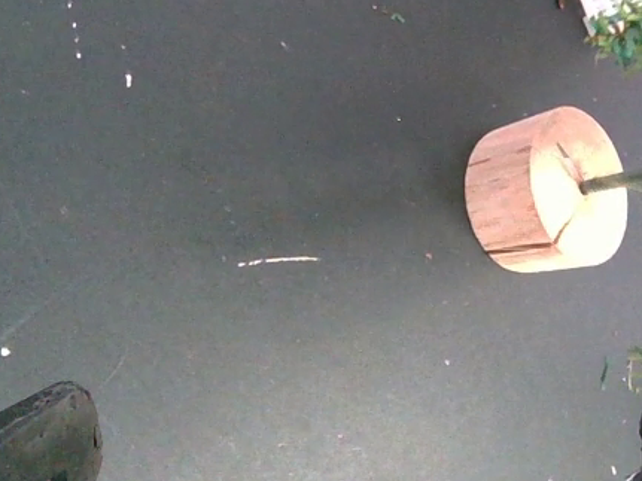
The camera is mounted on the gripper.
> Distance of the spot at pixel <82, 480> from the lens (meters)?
0.096m
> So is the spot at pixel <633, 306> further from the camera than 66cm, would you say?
No
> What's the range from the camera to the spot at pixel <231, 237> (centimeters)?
26.6cm
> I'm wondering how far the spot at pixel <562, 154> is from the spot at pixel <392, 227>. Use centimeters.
10.6cm
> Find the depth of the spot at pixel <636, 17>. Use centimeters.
16.9cm
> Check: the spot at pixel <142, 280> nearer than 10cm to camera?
No
